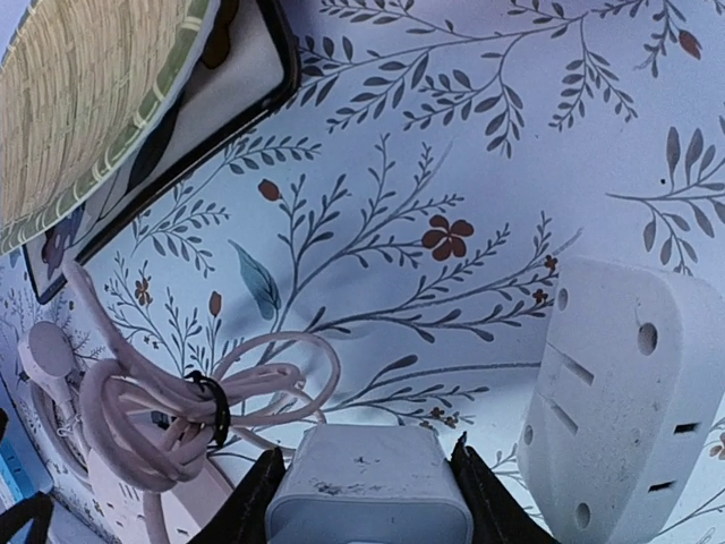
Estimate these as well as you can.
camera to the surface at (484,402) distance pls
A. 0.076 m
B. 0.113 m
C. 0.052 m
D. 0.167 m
B
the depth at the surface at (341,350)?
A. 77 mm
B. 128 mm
B
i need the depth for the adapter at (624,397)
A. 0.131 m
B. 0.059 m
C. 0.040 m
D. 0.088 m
B
